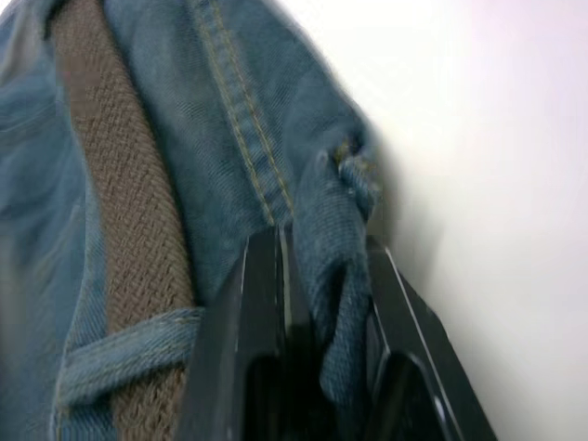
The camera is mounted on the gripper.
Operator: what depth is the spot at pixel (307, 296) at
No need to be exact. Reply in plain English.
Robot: Depth: 6 centimetres.
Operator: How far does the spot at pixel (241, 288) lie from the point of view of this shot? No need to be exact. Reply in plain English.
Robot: Maybe 6 centimetres.
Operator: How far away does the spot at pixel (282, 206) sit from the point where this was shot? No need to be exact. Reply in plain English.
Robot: The camera is 10 centimetres from the spot at pixel (282, 206).
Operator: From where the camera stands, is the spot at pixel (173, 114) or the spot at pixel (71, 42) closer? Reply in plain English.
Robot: The spot at pixel (173, 114) is closest.
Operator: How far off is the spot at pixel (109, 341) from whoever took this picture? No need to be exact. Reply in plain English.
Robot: Looks like 8 centimetres.
